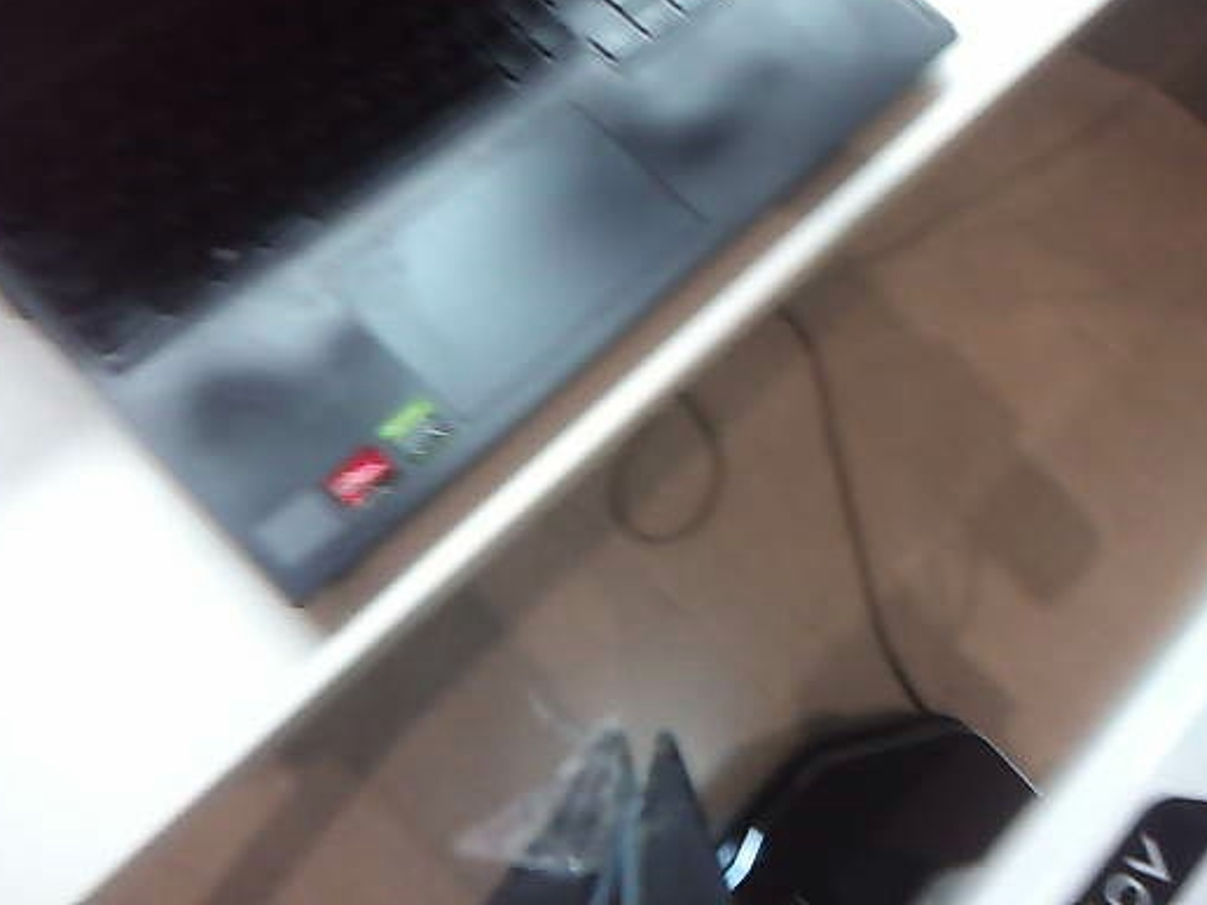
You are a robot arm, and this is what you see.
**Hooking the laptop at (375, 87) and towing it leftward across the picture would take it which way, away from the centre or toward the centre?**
away from the centre

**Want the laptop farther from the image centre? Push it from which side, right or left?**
right

